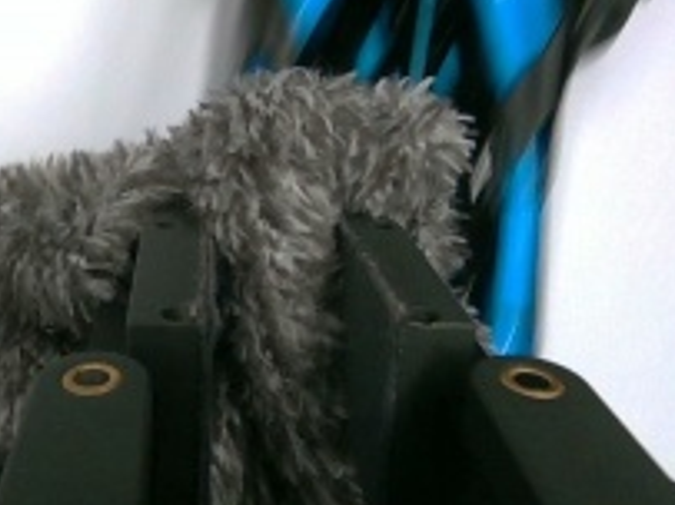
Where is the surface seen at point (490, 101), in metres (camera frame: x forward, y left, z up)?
(0.143, -0.028, 0.029)

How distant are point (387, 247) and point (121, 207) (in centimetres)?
3.3

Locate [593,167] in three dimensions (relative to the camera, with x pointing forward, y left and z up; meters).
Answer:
(0.177, -0.057, 0.020)

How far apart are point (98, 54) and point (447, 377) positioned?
12.2 cm

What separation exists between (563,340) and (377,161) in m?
0.087

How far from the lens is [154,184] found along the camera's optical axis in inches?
3.45

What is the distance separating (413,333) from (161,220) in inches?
1.31

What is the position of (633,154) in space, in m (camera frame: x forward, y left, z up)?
(0.180, -0.066, 0.023)

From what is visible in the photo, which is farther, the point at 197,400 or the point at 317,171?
the point at 317,171

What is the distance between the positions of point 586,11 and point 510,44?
0.056 feet

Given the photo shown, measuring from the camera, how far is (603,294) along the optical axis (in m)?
0.169

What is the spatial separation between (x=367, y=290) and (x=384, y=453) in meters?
0.016

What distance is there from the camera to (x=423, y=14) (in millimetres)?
144

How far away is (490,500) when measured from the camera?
0.220ft

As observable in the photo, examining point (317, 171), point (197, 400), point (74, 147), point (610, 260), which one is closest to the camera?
point (197, 400)

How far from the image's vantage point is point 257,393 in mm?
81

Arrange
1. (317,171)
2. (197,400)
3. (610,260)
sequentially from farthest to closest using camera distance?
(610,260), (317,171), (197,400)

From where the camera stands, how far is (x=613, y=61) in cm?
18.5

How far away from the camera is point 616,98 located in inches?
7.20

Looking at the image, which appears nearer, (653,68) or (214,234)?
(214,234)

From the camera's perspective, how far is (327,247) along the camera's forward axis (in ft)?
0.282

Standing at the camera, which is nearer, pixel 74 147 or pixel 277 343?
pixel 277 343

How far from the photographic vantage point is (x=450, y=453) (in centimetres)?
7.3
